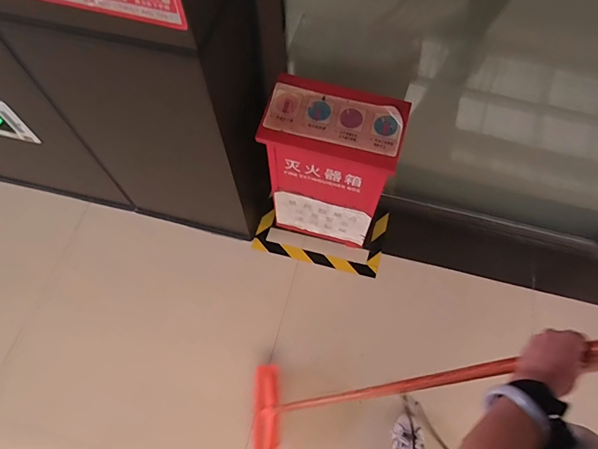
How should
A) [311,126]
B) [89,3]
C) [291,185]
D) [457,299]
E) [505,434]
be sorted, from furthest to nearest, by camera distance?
1. [457,299]
2. [291,185]
3. [311,126]
4. [89,3]
5. [505,434]

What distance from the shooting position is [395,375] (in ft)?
4.164

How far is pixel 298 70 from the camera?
1.118 m

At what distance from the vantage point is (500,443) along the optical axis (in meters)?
0.379

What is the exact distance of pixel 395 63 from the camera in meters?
1.115

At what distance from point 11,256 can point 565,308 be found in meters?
2.317

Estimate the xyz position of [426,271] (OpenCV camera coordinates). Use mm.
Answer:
(443, 165, 1388)

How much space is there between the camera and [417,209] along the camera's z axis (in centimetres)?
147.5

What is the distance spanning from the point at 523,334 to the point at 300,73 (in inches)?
42.25

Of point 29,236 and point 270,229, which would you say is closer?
point 270,229

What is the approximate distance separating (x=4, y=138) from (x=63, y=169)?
17.4 centimetres

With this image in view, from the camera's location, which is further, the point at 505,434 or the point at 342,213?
the point at 342,213

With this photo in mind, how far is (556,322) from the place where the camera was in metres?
1.307

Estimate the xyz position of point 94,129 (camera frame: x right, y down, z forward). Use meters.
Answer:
(-0.553, -0.255, 1.127)

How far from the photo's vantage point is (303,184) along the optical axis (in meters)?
1.151

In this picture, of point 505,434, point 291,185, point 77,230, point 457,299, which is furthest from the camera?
point 77,230

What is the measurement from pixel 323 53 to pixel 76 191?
1031 millimetres

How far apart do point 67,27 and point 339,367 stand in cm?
112.6

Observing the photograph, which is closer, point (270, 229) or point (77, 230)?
point (270, 229)

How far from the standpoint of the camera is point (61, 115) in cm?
107.6

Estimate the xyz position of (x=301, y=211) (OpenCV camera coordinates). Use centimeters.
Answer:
(1.0, -4.1, 128.5)

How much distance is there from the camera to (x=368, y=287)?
4.556ft

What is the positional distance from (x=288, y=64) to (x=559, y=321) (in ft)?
3.864
